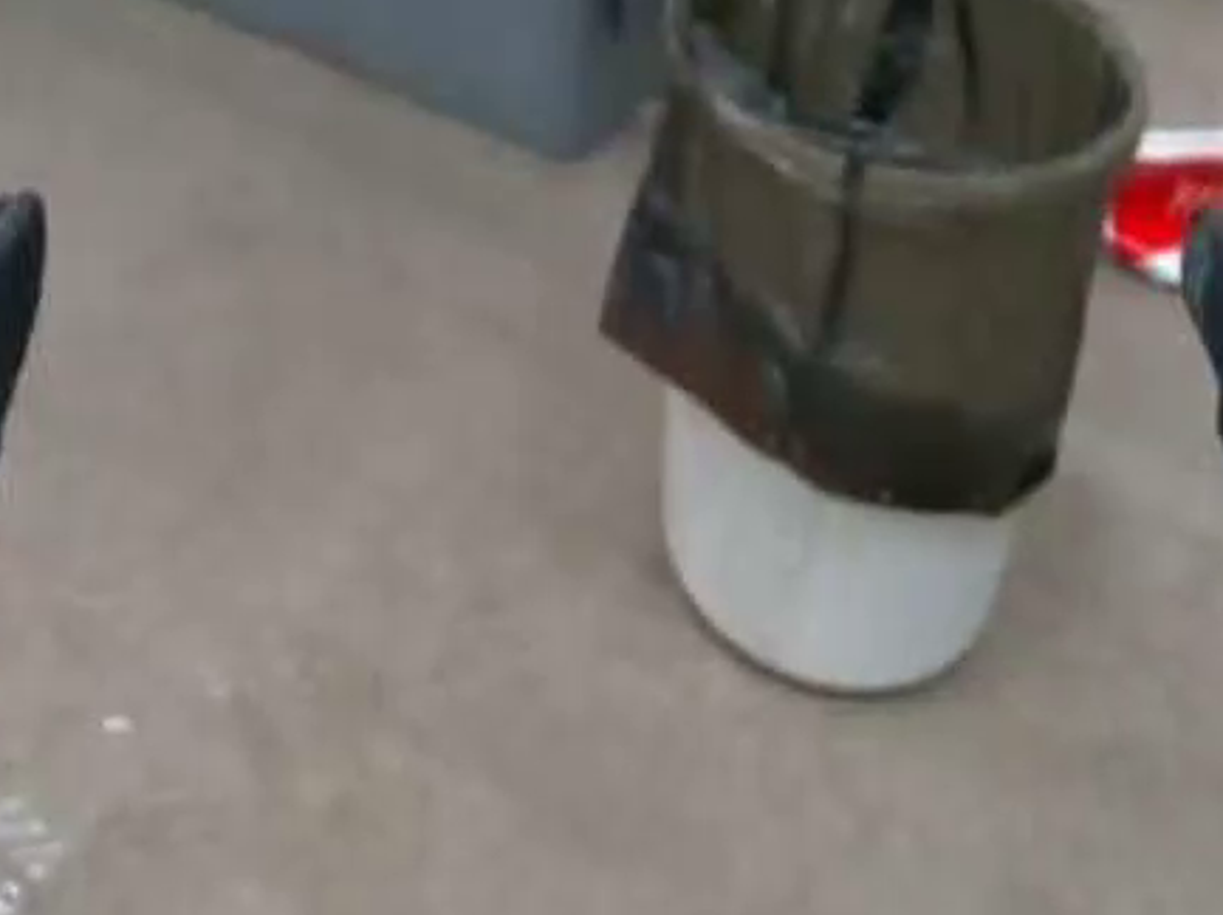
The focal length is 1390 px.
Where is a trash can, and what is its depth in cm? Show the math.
Location: (857, 255)
Opposite edges: (622, 237), (1078, 354)
Span in the image = √((1078 − 622)² + (354 − 237)²) = 471 px
Real span ≈ 22.4 cm
Distance = focal length × real span ÷ span in the image = 1390 × 22.4 ÷ 471 = 66.1 cm
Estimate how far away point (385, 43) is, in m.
1.203
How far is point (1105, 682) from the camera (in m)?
0.741
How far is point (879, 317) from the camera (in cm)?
63.1
